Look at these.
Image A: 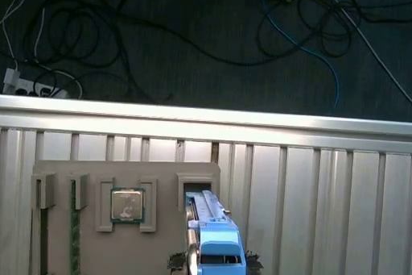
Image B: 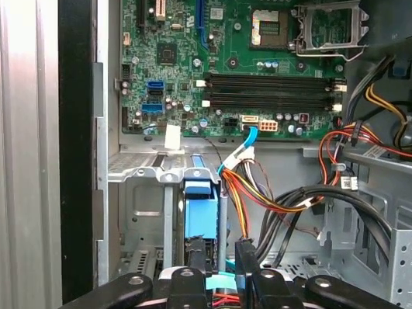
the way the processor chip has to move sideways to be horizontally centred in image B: left.
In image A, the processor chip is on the left.
